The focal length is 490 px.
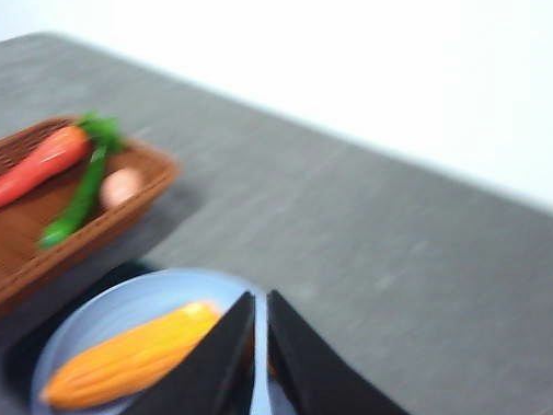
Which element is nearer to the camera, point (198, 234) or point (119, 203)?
point (119, 203)

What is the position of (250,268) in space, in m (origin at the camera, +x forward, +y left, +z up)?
(0.536, 0.029, -0.066)

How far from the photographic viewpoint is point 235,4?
77.9cm

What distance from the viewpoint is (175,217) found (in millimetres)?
587

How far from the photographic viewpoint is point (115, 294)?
44.5 centimetres

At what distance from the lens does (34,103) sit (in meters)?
0.770

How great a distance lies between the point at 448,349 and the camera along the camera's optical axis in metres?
0.483

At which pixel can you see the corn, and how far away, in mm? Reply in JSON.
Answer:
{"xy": [130, 358], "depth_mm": 369}

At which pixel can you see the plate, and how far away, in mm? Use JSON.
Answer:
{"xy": [108, 309], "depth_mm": 438}

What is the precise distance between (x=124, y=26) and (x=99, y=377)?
73.5 cm

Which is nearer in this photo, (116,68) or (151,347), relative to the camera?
(151,347)

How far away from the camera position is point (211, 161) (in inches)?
27.55

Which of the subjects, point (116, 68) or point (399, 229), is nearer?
point (399, 229)

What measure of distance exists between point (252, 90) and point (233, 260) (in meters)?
0.398

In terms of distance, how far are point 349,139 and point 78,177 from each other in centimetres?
41.9

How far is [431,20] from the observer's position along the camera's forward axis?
2.141 feet

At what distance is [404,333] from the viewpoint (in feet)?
1.617

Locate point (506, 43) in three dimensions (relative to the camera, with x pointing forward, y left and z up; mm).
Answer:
(625, -288, 206)

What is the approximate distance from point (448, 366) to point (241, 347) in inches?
16.86
